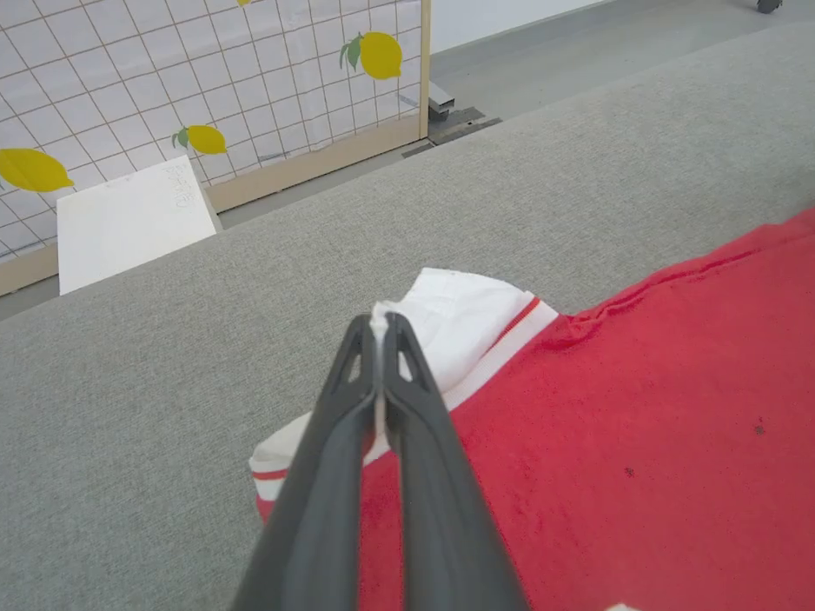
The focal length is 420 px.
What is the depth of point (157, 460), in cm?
19.5
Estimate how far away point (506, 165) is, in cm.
30.5
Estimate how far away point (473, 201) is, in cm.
28.2
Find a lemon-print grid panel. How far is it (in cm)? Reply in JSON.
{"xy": [69, 86], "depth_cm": 56.6}
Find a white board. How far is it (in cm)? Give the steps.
Location: (129, 216)
Opposite edges: (58, 247), (205, 191)
Size in pixels = sqrt((205 - 58)^2 + (247 - 191)^2) = 157 px
True size: about 22.7 cm
Depth = focal length * true size / size in pixels = 420 * 22.7 / 157 = 60.7 cm
